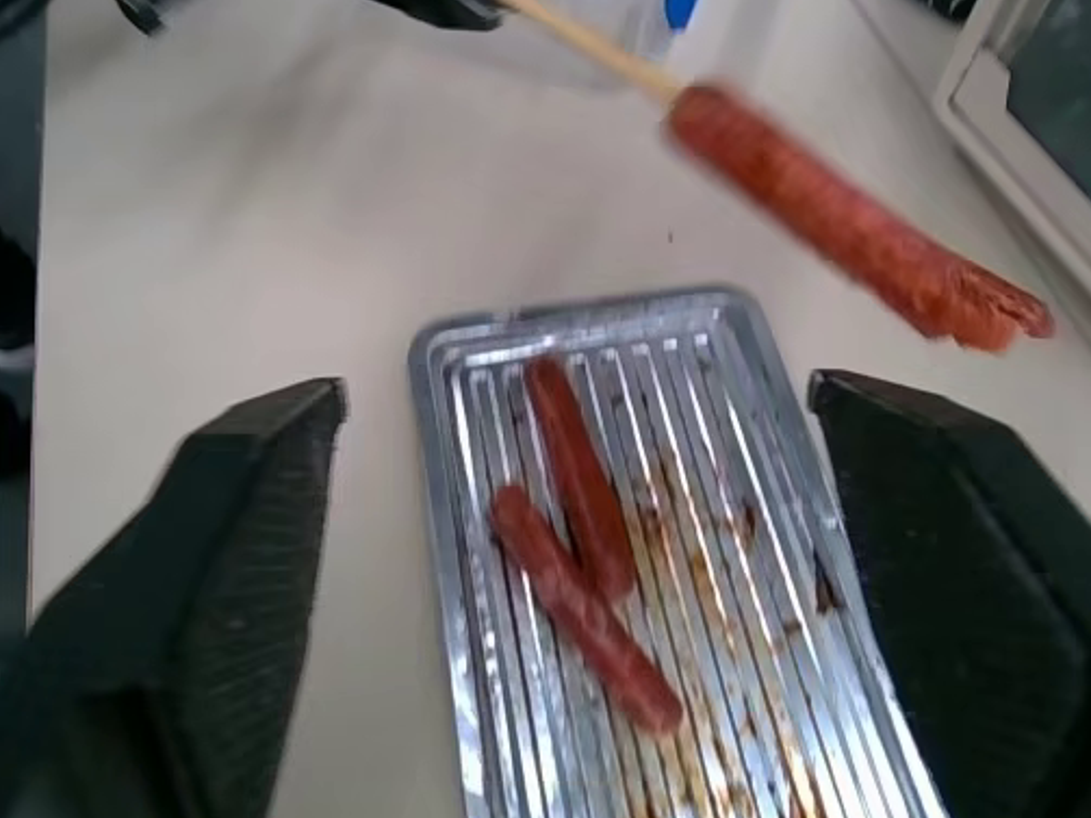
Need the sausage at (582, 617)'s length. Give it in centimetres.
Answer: about 9.0 centimetres
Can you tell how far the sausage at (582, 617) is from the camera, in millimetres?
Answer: about 265 millimetres
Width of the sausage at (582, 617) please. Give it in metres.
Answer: about 0.017 metres
